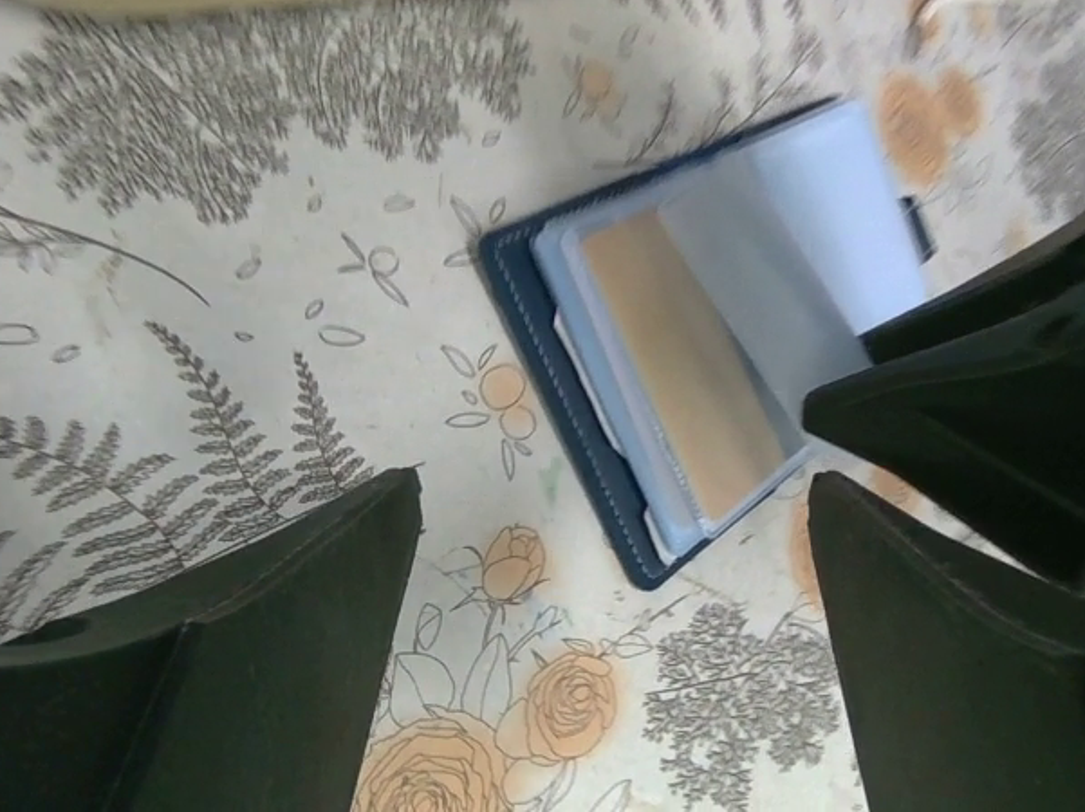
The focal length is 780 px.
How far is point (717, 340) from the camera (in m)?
0.224
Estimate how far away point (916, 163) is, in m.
0.309
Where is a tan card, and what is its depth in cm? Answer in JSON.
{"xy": [672, 332], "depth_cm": 21.6}
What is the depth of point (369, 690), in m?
0.120
